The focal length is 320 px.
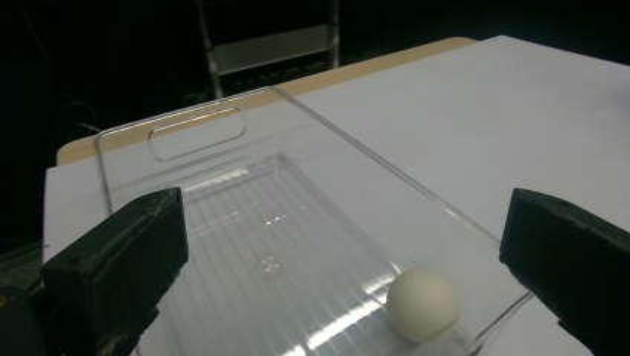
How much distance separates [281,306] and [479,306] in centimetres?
13.2

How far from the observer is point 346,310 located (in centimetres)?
21.3

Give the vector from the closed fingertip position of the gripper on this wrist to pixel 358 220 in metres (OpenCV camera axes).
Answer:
(0.028, 0.029, 0.163)

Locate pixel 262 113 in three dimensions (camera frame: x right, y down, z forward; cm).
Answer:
(-5.5, -6.7, 33.5)

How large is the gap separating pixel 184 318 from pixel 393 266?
14.8cm

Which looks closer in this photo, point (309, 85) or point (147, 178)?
point (147, 178)

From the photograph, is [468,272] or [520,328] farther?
[468,272]

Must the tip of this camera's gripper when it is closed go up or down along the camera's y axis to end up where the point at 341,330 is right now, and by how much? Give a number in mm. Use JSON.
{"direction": "down", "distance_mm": 88}

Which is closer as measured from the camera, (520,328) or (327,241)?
(520,328)

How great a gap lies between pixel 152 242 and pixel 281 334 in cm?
15.5

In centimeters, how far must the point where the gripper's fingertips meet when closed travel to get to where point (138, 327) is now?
7.0

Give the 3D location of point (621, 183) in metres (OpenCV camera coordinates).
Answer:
(0.293, 0.005, 0.307)

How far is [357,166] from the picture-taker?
0.24 metres

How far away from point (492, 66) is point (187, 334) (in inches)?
23.00

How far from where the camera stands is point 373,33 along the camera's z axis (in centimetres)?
250.2

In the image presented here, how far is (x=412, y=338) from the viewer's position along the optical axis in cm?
17.9

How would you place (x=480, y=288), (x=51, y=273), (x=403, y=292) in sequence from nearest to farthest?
1. (x=51, y=273)
2. (x=403, y=292)
3. (x=480, y=288)

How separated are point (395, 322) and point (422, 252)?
80mm

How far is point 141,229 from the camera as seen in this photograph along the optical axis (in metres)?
0.07

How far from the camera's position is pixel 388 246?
10.02 inches

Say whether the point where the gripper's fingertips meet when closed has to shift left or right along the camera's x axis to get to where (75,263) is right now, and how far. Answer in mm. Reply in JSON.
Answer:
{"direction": "left", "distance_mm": 50}

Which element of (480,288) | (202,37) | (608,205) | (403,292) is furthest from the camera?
(202,37)

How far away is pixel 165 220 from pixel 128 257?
14mm

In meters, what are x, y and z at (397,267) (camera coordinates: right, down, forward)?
(0.061, 0.066, 0.238)

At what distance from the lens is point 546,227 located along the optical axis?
3.00 inches

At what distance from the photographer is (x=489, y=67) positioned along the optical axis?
534 millimetres

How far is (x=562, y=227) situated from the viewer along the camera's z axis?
72 mm
